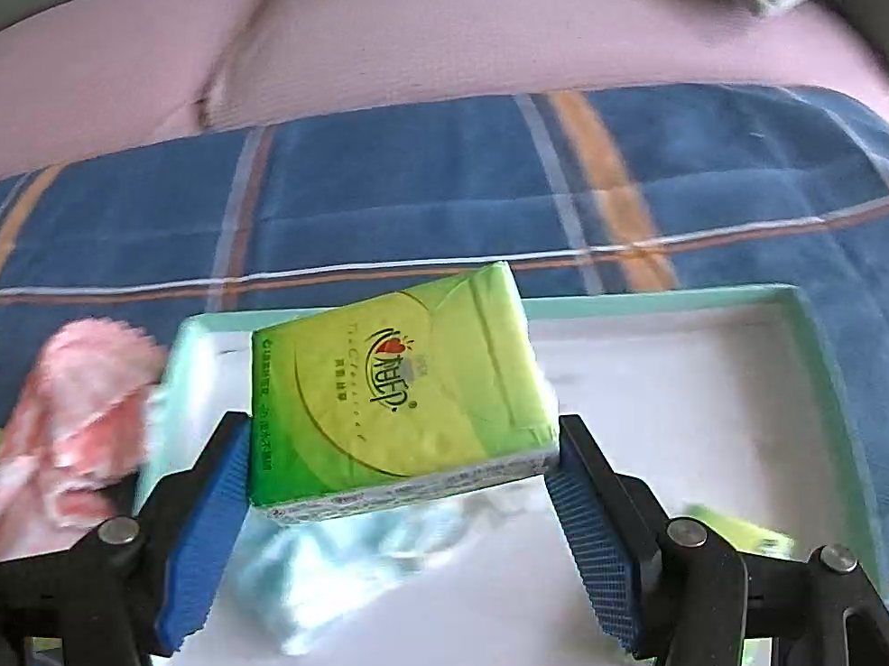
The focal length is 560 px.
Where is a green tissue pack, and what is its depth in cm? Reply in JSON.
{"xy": [409, 394], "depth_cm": 10.6}
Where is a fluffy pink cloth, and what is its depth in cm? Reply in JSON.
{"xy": [72, 439], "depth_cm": 20.7}
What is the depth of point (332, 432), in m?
0.105
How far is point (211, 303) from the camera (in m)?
0.290
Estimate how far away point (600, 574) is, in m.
0.079
